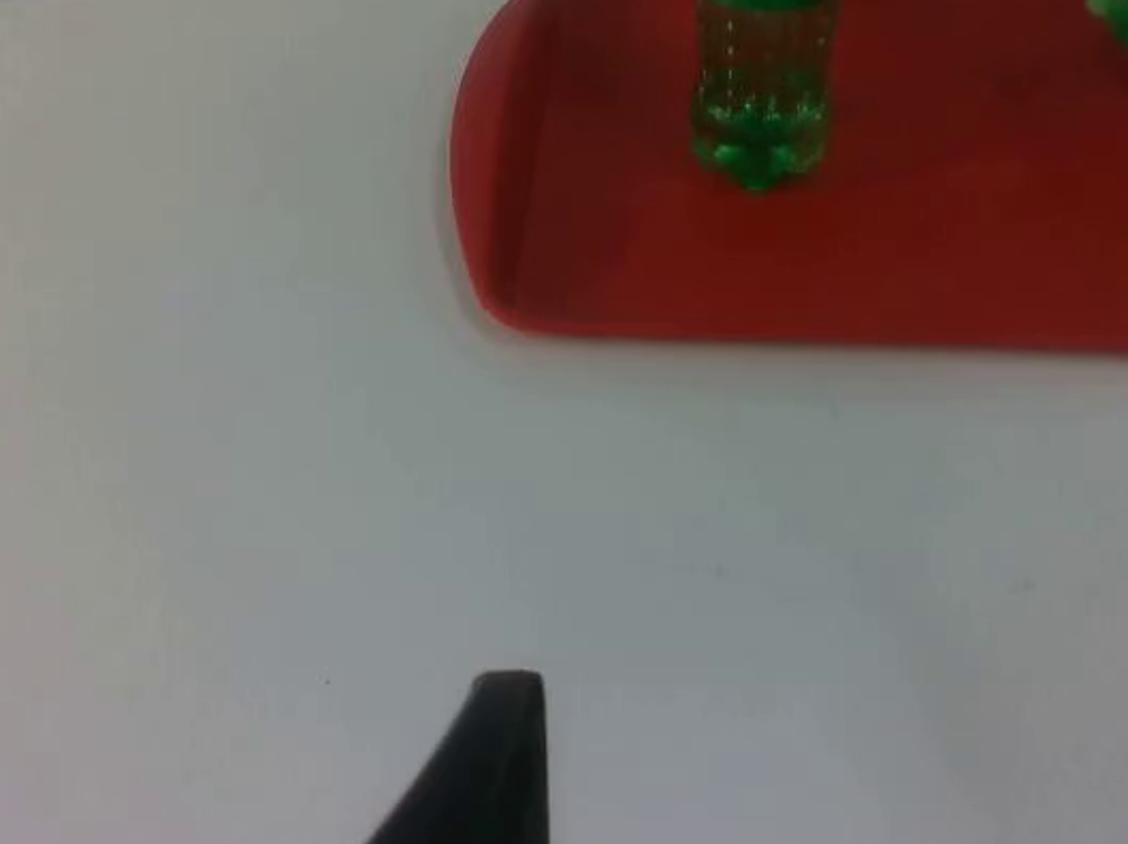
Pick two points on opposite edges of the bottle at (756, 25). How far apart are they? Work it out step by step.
Physical span ≈ 5.5 cm
Edges: (698, 24), (834, 28)
Span in the image = √((834 − 698)² + (28 − 24)²) = 136 px
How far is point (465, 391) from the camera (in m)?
0.515
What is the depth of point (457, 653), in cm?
44.1
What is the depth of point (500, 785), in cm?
9.3
